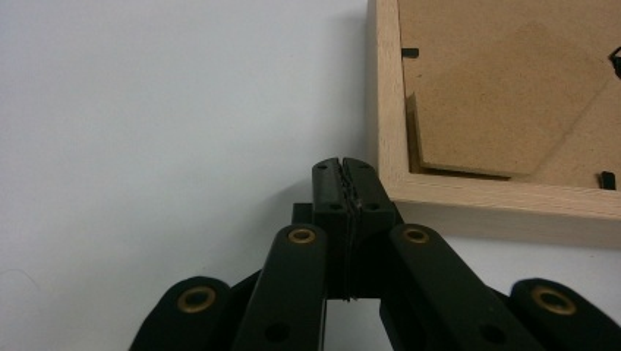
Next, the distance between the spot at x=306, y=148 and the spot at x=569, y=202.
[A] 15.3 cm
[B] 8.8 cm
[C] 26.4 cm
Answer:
B
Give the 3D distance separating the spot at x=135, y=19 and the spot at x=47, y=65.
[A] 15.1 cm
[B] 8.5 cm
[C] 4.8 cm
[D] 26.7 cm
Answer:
C
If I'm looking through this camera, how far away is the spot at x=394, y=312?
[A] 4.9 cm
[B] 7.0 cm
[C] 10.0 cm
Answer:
B
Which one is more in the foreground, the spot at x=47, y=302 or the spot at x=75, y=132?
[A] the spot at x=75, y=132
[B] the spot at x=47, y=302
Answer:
B
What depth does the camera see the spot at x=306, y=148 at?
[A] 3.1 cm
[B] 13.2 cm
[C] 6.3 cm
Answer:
B
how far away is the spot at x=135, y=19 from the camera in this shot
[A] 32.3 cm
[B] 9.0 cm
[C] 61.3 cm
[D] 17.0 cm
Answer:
D
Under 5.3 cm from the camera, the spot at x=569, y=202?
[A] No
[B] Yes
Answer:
A
